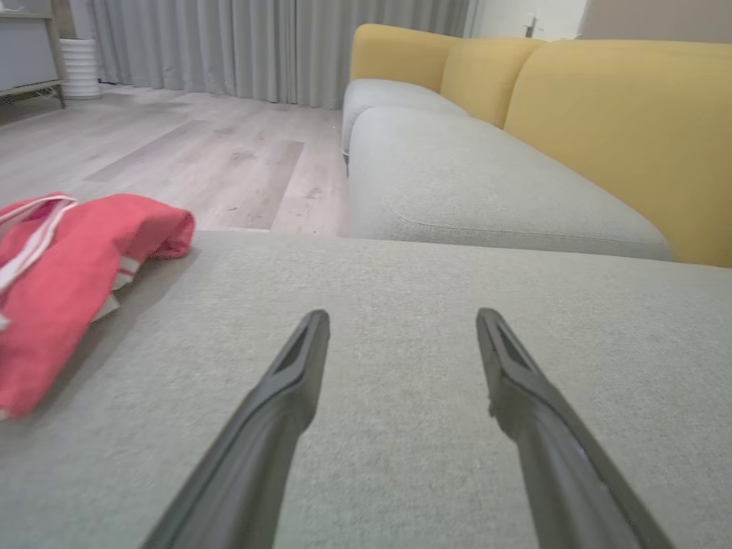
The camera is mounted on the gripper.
<question>What is the distance between the camera and the red garment located at (26, 289)? A rough figure will do.</question>
<answer>22 cm</answer>
<question>What's the range from the camera to the spot at pixel (441, 471)? A rough figure will do.</question>
<answer>18 cm</answer>
<question>Quick one: depth of the spot at pixel (376, 49)? A rough figure will do.</question>
<answer>249 cm</answer>
<question>Who's closer to the camera, the spot at pixel (435, 283) or the spot at pixel (669, 155)?</question>
<answer>the spot at pixel (435, 283)</answer>
<question>Estimate how far from the lens the spot at pixel (701, 436) is. A rough figure will do.</question>
<answer>20 cm</answer>
<question>The spot at pixel (701, 436) and the red garment located at (26, 289): distance? A rough figure will do.</question>
<answer>41 cm</answer>
